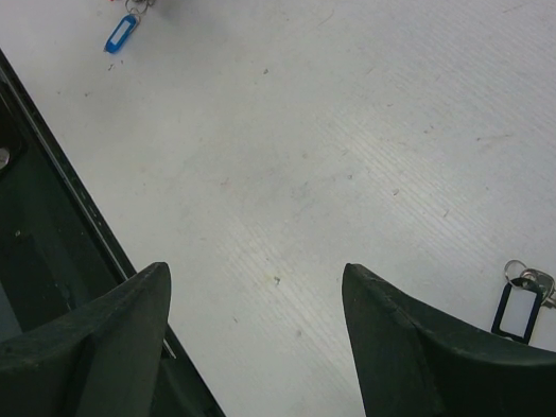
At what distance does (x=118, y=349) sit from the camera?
0.096 metres

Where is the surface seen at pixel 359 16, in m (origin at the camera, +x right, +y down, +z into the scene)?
(0.069, -0.164, 0.362)

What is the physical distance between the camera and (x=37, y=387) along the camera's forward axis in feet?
0.198

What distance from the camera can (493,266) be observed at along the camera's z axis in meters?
0.284

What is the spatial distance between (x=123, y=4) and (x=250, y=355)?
1.369 ft

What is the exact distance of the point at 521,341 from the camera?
26.9 cm

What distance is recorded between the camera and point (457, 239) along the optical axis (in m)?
0.296

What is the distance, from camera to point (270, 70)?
0.386 metres

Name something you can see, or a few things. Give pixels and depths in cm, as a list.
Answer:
- key (551,298): 26.7 cm

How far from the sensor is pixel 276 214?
35.4cm

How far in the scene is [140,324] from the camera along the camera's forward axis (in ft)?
0.372

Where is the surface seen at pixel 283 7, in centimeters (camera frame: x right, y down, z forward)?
(0.5, -18.7, 39.4)

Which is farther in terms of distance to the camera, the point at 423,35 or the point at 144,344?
the point at 423,35

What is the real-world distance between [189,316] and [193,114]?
0.194m

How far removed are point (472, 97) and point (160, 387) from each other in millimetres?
351

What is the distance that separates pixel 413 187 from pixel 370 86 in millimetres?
92

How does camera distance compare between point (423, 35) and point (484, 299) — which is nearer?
point (484, 299)

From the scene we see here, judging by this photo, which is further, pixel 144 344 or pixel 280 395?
pixel 280 395
